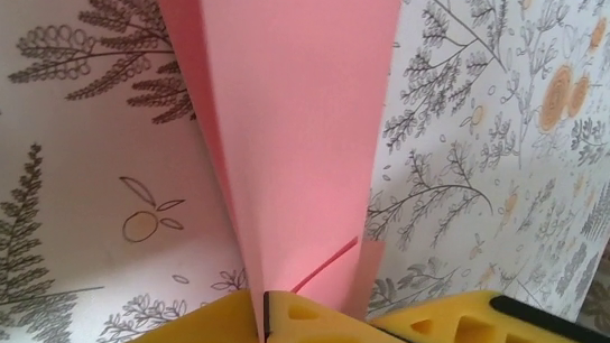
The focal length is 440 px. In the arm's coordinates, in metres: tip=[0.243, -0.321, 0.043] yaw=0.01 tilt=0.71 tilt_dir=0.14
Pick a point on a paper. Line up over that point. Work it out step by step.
Paper: at (285, 58)
Spot straight below the gripper: (192, 255)
Error right in the picture ≈ 0.027 m
Error up in the picture ≈ 0.048 m
Picture right, in the arm's axes = (cos(yaw), sin(yaw)) = (cos(0.01), sin(0.01)) = (1.000, 0.010)
Picture up, in the arm's axes = (-sin(yaw), cos(yaw)) = (-0.010, 1.000)
Move = error right * picture right + error up * picture up = 0.027 * (1.000, 0.010) + 0.048 * (-0.010, 1.000) = (0.027, 0.048) m
New position = tip + move = (0.243, -0.321) + (0.027, 0.048) = (0.270, -0.273) m
Length of the move = sqrt(0.027^2 + 0.048^2) = 0.055 m
Lined up already (within 0.02 m)? 0.055 >= 0.02, so no
